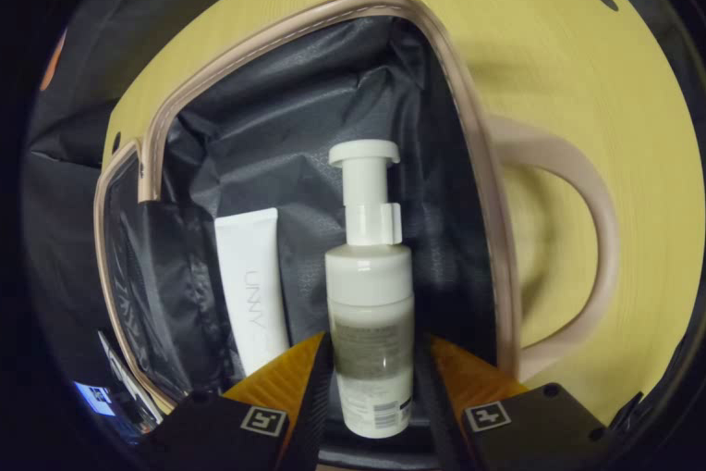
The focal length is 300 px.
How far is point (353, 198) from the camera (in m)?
0.115
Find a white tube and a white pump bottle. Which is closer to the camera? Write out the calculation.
White tube: at (251, 298), depth ~ 20.5 cm
White pump bottle: at (371, 303), depth ~ 10.9 cm
Compare the depths: 10.9 < 20.5
Closer to the camera: white pump bottle
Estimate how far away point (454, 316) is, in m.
0.159
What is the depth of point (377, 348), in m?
0.110
